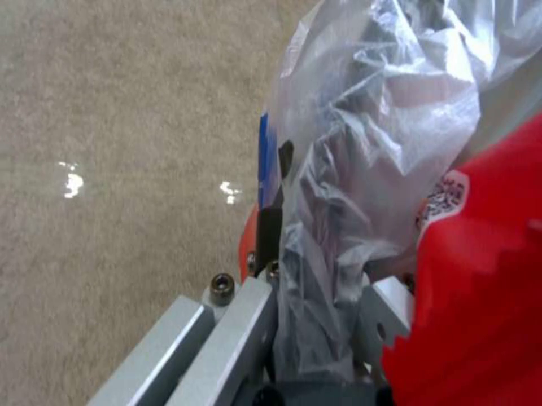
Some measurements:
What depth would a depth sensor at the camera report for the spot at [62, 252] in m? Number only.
0.349
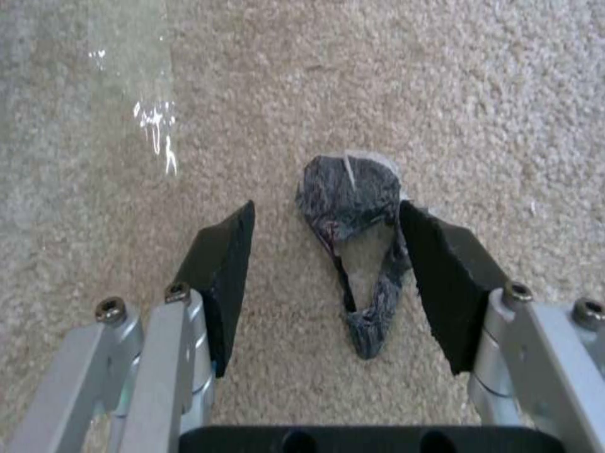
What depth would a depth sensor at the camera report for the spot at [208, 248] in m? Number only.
0.091
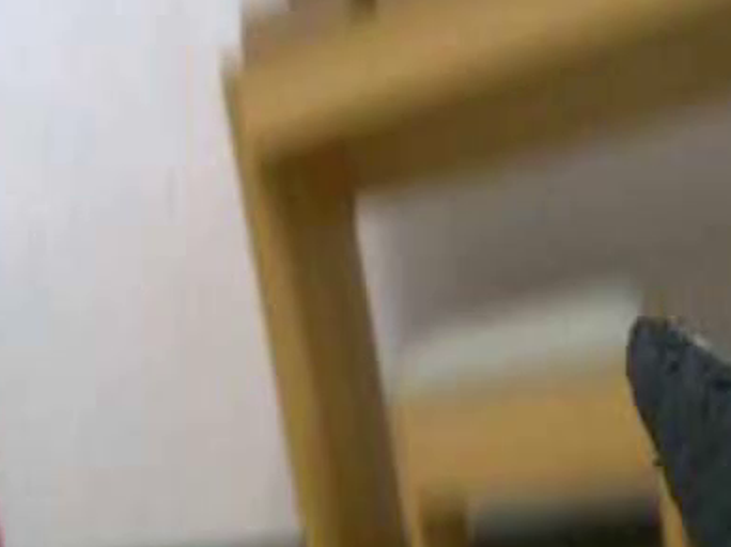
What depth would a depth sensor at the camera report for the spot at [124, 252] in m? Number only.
1.929
